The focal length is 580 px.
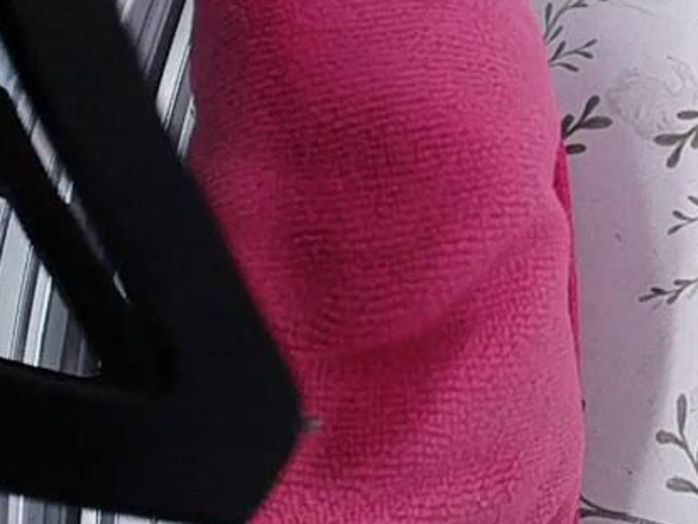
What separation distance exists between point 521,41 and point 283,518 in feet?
0.244

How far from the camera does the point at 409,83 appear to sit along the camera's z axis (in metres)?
0.067

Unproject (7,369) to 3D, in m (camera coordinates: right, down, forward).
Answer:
(-0.025, 0.007, 0.036)

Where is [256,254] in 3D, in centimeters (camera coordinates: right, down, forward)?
(-1.1, -0.1, 6.7)

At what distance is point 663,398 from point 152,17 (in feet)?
0.679

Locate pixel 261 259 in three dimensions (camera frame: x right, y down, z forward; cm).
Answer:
(-1.0, 0.0, 6.7)

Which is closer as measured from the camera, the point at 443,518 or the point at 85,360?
the point at 443,518

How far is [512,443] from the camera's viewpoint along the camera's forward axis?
0.224 ft

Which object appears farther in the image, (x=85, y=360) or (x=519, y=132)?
(x=85, y=360)

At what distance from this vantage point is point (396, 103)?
0.216ft

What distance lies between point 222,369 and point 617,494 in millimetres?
92

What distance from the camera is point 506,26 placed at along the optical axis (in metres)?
0.079

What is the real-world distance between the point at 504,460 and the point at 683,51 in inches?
4.18

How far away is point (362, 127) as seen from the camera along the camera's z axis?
0.065m

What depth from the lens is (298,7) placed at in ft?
0.217

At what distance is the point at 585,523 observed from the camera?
102 mm

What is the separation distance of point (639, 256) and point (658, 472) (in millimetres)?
45

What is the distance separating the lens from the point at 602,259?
11.3 centimetres

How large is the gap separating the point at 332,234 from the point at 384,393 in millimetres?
19

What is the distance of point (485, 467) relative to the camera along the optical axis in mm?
65
